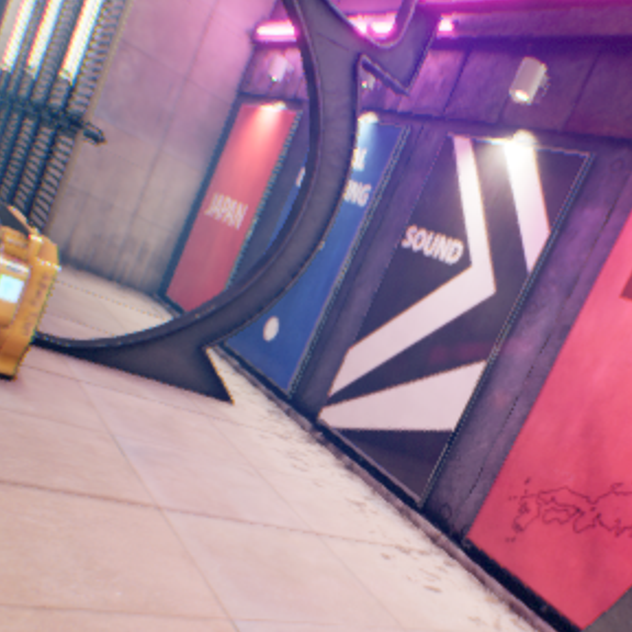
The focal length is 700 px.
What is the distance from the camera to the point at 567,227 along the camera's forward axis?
7830mm

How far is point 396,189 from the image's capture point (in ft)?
35.6

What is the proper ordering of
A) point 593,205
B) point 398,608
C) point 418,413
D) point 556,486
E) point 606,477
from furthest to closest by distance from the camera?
point 418,413 → point 593,205 → point 556,486 → point 606,477 → point 398,608

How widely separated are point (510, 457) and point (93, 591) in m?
4.53

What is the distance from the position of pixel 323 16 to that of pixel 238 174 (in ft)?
20.3

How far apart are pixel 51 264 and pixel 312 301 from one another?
196 inches

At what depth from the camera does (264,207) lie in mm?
14195

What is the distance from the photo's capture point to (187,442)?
24.8ft

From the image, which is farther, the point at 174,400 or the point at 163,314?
the point at 163,314

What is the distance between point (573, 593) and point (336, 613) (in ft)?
8.18

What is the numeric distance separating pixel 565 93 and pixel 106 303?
8787 mm

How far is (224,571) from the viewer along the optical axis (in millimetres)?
4927

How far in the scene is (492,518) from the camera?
7026mm

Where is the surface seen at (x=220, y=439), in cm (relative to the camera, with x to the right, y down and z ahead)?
(-105, 144, 815)

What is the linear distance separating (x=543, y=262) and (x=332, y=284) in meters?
3.94

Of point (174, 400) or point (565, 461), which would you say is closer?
point (565, 461)

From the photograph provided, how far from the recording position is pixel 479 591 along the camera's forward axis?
6566 mm

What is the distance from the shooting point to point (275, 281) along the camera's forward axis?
394 inches

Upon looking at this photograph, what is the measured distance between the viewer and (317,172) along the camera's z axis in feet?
32.2

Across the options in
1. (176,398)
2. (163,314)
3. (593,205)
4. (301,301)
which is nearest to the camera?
(593,205)

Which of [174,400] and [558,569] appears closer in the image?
[558,569]

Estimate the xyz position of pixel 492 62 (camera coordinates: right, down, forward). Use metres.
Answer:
(2.42, -3.30, 9.91)

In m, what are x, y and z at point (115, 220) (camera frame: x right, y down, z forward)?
(-4.11, -1.85, 16.53)
